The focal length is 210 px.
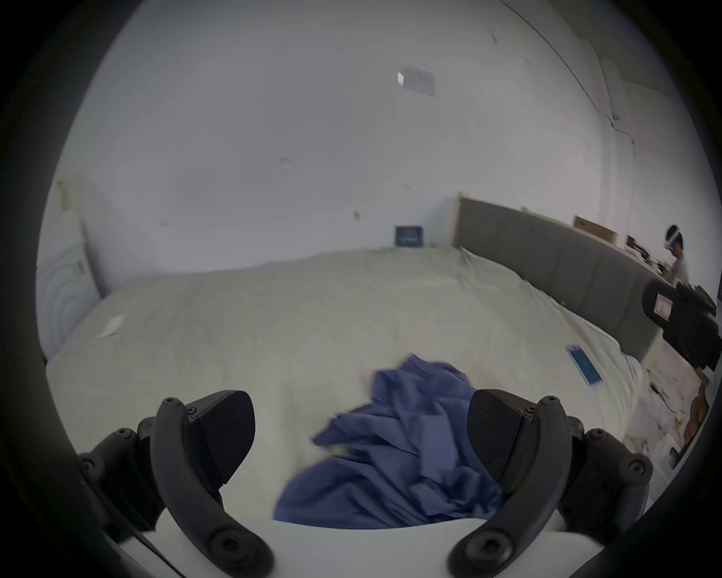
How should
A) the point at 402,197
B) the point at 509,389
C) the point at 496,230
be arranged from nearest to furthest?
the point at 509,389 < the point at 496,230 < the point at 402,197

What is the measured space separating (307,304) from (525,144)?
1.92 meters

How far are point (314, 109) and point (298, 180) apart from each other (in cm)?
35.3

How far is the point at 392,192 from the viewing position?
1.01m

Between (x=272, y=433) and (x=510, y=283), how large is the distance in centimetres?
89.5

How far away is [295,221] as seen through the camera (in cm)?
93.7

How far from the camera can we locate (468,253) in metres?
0.94

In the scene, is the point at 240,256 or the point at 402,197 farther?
the point at 402,197

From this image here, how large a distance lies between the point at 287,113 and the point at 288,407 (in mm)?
1063

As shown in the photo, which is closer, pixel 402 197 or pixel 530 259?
pixel 530 259

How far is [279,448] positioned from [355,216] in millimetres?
981

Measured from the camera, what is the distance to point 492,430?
2.42 inches

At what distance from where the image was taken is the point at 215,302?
60.2 centimetres

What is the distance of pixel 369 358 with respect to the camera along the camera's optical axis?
1.430ft

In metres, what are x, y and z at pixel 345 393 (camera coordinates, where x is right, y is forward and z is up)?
(-0.030, 0.358, -0.189)

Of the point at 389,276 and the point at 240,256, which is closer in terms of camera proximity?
the point at 389,276

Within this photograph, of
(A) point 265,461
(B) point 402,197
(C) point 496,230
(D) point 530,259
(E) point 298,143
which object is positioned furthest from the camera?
(B) point 402,197

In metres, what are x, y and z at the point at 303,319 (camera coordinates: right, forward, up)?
(-0.153, 0.546, -0.079)

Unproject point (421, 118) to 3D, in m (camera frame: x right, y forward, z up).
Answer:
(0.313, 0.855, 0.900)

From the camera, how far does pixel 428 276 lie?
2.579 feet

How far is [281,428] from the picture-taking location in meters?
0.28

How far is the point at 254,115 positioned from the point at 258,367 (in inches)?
38.76

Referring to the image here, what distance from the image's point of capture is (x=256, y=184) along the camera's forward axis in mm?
799
